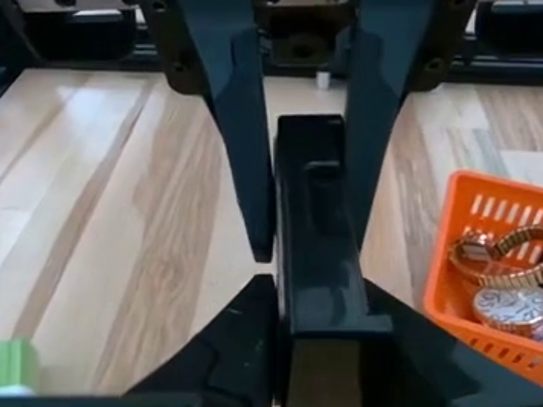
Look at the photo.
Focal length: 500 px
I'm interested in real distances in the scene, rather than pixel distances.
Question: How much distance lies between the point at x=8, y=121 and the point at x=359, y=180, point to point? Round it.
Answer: 43 centimetres

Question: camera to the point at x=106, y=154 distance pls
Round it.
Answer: 41 centimetres

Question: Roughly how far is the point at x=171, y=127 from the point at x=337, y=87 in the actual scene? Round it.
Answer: 16 centimetres

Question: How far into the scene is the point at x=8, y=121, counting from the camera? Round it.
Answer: 44 centimetres

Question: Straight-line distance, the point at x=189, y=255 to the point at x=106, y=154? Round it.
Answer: 14 centimetres

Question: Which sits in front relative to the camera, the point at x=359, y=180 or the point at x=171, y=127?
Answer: The point at x=359, y=180

